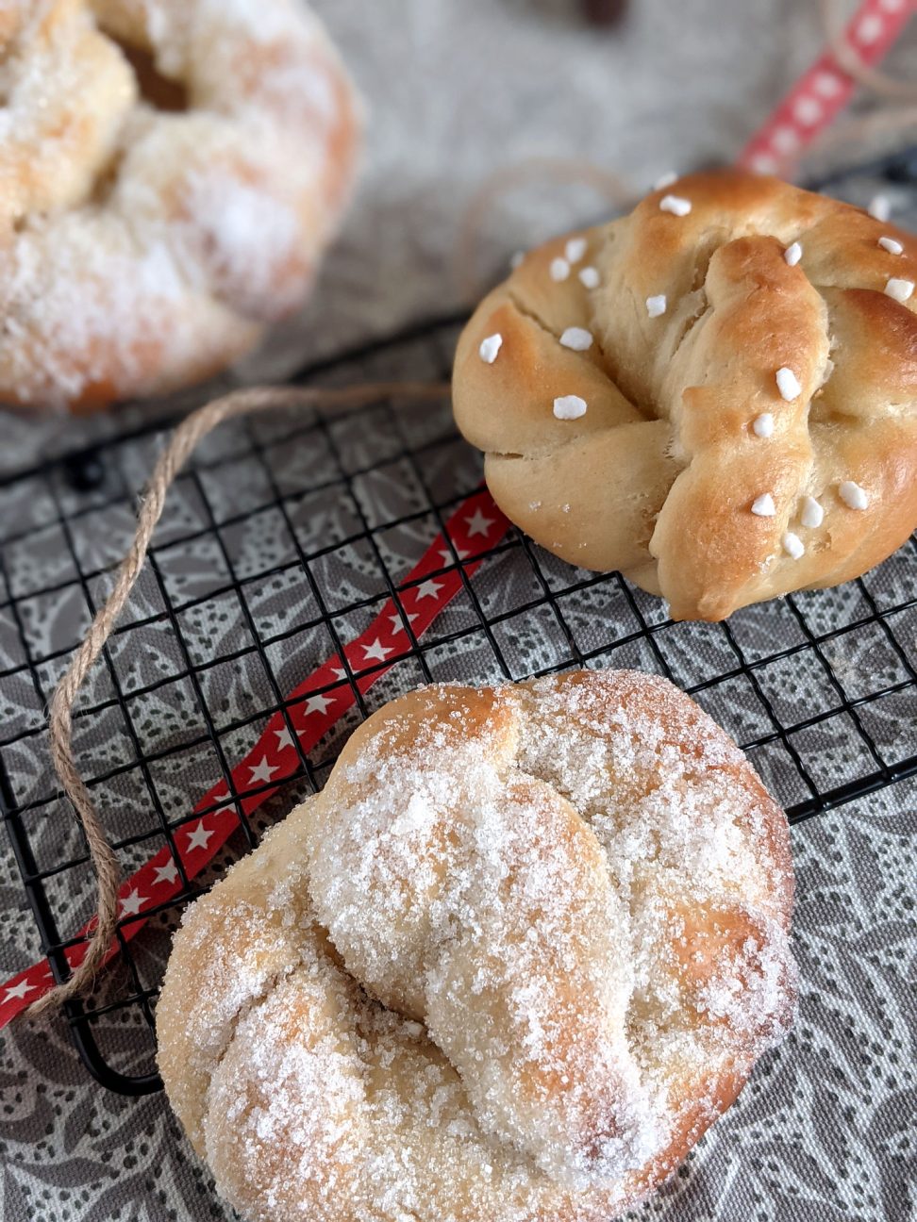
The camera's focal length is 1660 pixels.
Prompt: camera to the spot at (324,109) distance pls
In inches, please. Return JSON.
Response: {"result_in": 14.3}

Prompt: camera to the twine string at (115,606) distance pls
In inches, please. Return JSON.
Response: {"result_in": 12.7}

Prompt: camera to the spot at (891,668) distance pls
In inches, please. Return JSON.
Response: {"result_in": 13.1}

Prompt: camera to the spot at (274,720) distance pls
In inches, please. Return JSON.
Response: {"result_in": 13.0}

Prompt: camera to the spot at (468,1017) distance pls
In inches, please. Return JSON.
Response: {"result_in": 10.8}

